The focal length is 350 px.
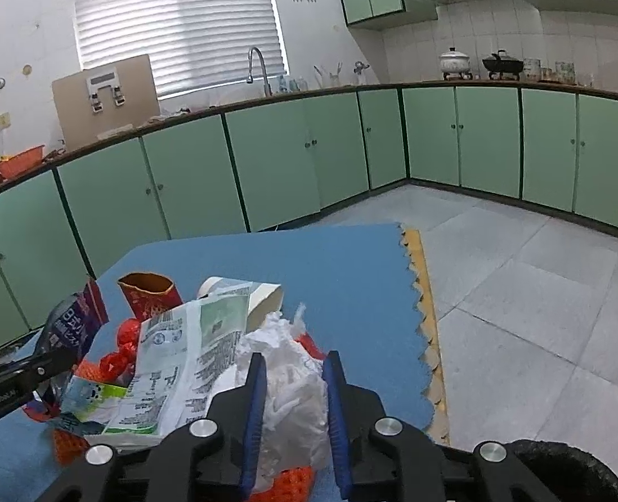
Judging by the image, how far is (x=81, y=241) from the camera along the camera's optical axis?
1.385 meters

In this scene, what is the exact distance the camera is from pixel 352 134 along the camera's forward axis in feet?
7.047

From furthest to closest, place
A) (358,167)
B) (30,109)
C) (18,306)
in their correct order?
(358,167)
(30,109)
(18,306)

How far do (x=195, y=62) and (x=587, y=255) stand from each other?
2.524m

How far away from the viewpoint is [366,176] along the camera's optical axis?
2.314 m

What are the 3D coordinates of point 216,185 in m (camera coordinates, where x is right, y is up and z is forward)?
(-0.476, 0.344, 1.728)

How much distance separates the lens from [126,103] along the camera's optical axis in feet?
4.993

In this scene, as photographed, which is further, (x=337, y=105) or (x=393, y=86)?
(x=393, y=86)

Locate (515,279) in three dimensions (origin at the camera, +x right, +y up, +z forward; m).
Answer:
(0.842, -0.102, 1.227)

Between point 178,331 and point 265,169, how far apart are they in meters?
1.682

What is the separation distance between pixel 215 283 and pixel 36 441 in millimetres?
267

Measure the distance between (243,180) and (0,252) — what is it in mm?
1325

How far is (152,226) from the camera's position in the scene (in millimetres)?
1589

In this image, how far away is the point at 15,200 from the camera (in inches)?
44.71

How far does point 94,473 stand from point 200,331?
217 mm

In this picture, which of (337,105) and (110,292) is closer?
(110,292)

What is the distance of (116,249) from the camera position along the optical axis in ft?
4.933

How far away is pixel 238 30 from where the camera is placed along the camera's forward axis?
80.78 inches

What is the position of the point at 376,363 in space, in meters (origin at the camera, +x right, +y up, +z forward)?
(0.059, -0.096, 0.283)

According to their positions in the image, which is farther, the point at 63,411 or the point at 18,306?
the point at 18,306

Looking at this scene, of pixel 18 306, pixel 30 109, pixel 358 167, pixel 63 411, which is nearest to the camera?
pixel 63 411

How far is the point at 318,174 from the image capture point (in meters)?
2.077

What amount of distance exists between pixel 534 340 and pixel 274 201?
4.916ft
